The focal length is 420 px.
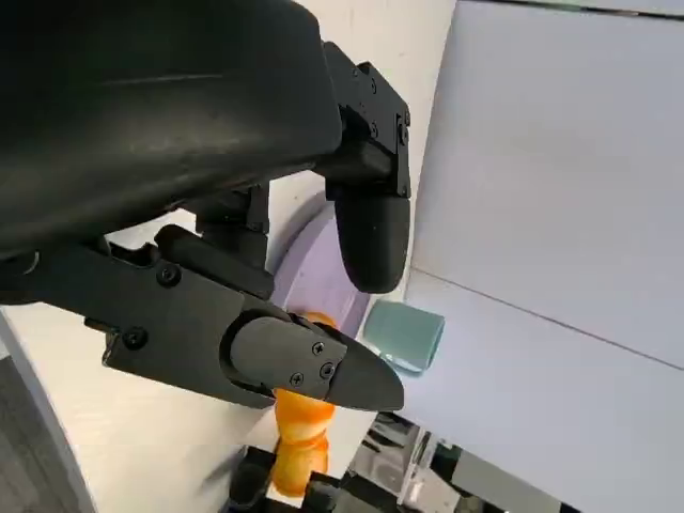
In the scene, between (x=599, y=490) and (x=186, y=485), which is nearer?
(x=186, y=485)

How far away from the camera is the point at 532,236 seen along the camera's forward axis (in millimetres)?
595

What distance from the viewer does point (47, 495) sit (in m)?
1.001

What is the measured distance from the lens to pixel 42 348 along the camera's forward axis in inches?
6.36

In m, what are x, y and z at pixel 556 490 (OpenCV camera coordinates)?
(0.394, 0.440, 0.786)

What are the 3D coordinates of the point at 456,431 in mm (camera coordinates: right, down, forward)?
(225, 358, 863)

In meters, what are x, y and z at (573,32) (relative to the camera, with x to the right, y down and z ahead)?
(0.256, -0.257, 0.472)

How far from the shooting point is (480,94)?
1.810 feet

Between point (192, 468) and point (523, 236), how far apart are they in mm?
509

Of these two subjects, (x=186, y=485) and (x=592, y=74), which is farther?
(x=592, y=74)

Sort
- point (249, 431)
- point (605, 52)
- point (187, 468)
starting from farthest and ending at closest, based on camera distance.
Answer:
point (605, 52) → point (249, 431) → point (187, 468)

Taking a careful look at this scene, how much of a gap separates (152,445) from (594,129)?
0.551 metres

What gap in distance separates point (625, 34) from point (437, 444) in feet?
5.779

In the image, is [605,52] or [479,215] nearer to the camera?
[605,52]

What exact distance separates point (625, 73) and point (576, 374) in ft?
1.434

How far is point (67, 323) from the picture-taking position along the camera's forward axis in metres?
0.169

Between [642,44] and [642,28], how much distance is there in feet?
0.051

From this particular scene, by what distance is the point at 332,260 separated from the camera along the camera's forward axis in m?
0.409

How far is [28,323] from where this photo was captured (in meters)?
0.154

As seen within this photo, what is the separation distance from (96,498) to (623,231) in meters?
0.596

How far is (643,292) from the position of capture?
1.797 ft

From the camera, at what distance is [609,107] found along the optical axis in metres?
0.482

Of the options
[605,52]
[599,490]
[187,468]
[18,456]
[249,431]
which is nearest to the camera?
[187,468]
